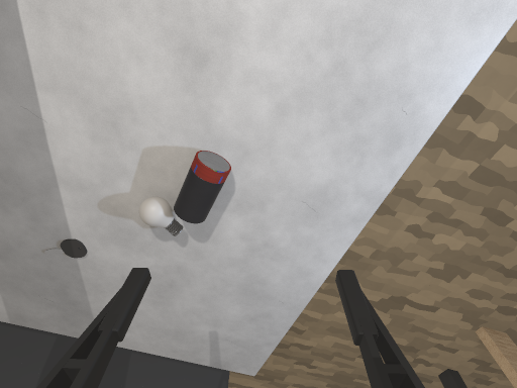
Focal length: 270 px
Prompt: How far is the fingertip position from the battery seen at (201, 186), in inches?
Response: around 4.2 inches

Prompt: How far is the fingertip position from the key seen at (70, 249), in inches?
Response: around 10.6 inches

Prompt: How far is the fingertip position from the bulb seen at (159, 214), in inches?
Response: around 5.5 inches

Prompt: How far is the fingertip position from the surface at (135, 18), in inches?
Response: around 7.7 inches

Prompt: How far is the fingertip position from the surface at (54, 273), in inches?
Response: around 12.5 inches

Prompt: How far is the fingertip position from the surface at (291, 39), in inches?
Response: around 6.7 inches

